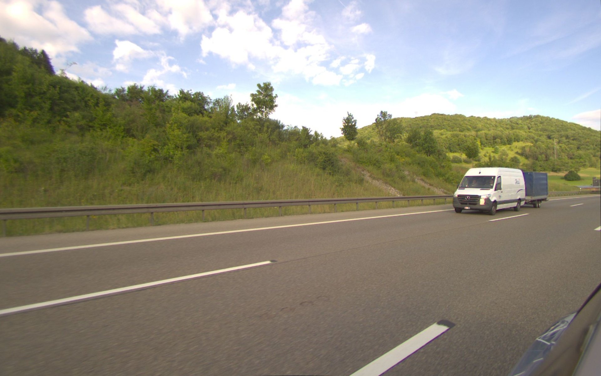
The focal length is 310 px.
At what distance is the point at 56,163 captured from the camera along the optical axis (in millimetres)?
15619

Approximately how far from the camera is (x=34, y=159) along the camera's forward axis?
14.5 meters

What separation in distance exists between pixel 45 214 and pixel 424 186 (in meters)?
33.0

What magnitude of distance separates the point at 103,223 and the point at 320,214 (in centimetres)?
901

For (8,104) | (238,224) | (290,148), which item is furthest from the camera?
(290,148)

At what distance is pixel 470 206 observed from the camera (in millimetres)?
16729

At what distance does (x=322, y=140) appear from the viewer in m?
34.9

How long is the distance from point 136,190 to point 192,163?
4.80 m

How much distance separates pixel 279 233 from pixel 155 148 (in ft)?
47.2

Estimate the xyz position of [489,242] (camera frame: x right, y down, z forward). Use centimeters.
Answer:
(501, 145, 805)

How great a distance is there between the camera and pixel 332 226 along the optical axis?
35.8 feet

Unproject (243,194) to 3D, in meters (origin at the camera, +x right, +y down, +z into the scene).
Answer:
(-3.29, 0.60, 19.08)

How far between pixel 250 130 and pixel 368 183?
11.9 m

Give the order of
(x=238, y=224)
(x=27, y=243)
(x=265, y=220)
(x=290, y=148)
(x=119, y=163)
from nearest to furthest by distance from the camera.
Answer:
(x=27, y=243) < (x=238, y=224) < (x=265, y=220) < (x=119, y=163) < (x=290, y=148)

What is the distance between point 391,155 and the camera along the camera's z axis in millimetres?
43581

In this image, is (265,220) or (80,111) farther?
(80,111)

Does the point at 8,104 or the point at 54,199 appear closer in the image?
the point at 54,199

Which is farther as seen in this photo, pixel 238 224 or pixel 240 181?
pixel 240 181

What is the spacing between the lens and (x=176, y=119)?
23273mm

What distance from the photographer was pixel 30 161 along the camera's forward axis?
14487mm

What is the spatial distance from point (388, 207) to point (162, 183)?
13582mm

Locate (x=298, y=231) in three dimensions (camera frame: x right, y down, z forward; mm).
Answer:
(49, 1410, 9654)

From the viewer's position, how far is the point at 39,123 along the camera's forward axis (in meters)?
20.1
